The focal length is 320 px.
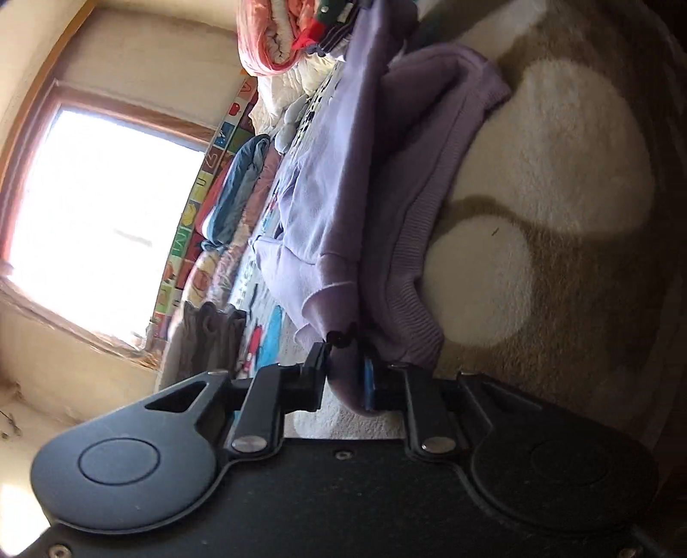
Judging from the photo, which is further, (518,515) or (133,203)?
(133,203)

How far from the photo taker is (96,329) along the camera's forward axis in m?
1.410

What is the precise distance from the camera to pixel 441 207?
0.496ft

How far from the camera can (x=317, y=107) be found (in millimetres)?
748

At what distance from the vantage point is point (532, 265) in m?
0.099

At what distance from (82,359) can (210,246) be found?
1302mm

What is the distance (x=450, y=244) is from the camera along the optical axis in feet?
0.452

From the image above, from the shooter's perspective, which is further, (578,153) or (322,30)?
(322,30)

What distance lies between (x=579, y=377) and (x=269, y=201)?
1.040 metres

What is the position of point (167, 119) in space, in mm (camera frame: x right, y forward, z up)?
(-1065, 1537, 942)

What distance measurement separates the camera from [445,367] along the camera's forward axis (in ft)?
0.389

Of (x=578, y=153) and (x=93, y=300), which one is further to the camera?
(x=93, y=300)

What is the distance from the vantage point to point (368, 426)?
0.139 metres

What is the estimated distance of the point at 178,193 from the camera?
5.616ft

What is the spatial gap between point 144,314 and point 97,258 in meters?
0.496

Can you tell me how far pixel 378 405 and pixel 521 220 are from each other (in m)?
0.084

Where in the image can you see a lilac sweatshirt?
(344, 180)

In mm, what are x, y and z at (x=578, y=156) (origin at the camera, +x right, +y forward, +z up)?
(86, 88, 44)
